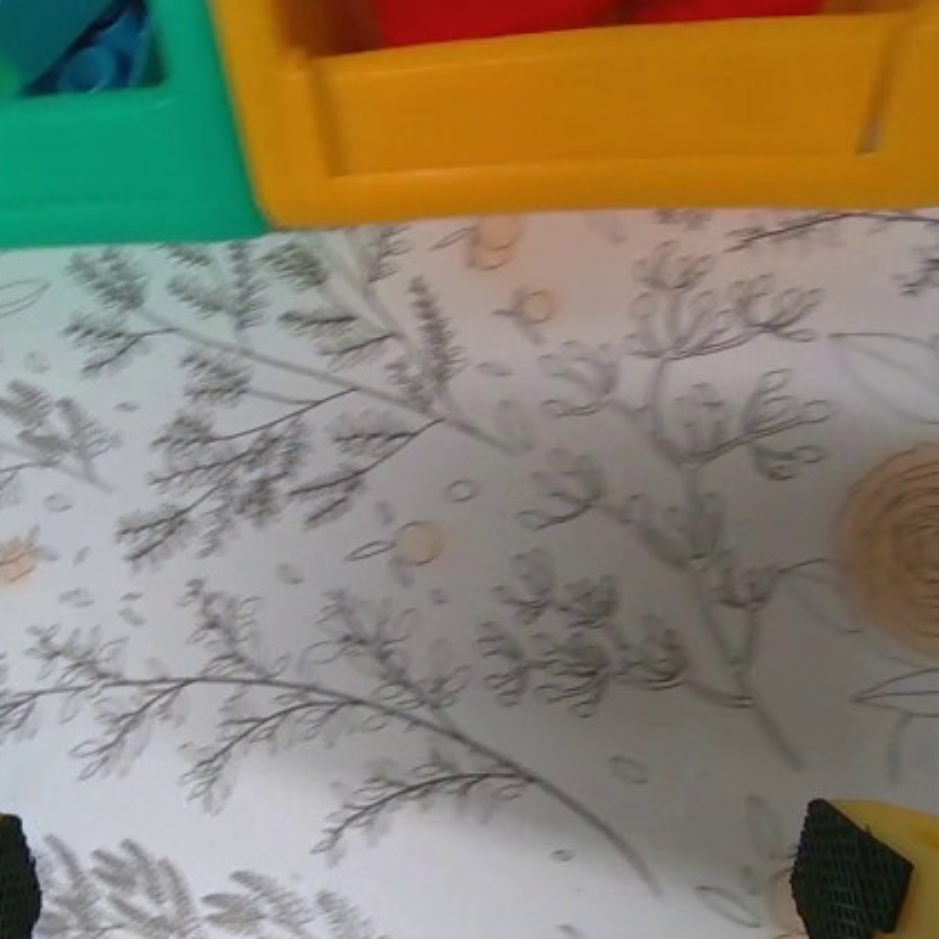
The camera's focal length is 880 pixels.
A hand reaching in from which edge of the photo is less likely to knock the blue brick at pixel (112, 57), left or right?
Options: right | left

right

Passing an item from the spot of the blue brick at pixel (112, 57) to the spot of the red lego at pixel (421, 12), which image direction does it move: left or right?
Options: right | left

right

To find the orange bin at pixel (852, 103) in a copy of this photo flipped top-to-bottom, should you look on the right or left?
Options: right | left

right

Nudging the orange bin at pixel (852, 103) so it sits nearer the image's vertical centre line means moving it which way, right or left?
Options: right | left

left

